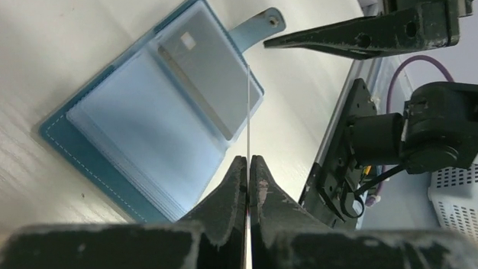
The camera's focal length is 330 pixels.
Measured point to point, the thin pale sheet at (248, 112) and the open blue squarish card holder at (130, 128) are 0.11 m apart.
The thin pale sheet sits 0.27 m from the camera.
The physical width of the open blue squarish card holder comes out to 0.10 m.
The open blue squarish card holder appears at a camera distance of 0.19 m.
